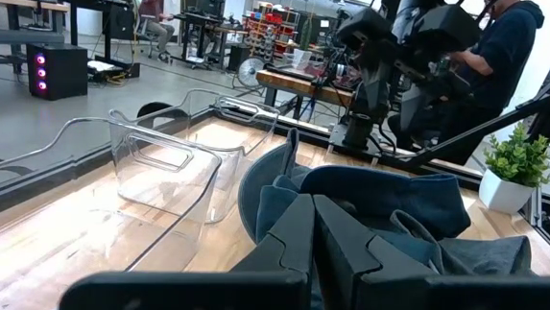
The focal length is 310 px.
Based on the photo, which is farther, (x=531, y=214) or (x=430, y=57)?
(x=531, y=214)

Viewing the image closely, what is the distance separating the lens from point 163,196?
16.61 inches

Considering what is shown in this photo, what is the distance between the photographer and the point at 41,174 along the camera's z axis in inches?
16.28

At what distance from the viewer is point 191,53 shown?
14.883 feet

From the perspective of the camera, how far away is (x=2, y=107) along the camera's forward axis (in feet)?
8.258

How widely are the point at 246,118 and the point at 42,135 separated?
2.034 metres

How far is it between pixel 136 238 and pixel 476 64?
60.38 inches

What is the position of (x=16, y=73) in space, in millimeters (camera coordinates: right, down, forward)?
(-2431, -769, 3010)

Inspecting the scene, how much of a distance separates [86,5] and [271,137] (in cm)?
275.2

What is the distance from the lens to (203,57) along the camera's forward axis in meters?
4.493

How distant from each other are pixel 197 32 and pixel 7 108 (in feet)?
8.428

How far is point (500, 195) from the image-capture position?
25.95 inches

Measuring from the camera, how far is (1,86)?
2.897 m

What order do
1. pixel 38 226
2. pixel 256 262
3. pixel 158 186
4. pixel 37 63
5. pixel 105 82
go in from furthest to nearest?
pixel 105 82 → pixel 37 63 → pixel 158 186 → pixel 38 226 → pixel 256 262

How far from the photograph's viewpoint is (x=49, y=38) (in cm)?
277.1

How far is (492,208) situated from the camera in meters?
0.673

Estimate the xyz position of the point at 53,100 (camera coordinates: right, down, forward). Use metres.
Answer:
(-1.987, -0.491, 2.850)

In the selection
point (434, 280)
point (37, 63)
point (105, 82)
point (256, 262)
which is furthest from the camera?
point (105, 82)

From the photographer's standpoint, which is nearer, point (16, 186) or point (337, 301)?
point (337, 301)

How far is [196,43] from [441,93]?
15.015 feet

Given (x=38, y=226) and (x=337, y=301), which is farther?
(x=38, y=226)

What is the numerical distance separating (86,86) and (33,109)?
55.0cm

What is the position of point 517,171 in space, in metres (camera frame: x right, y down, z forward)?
(0.514, 0.035, 0.630)
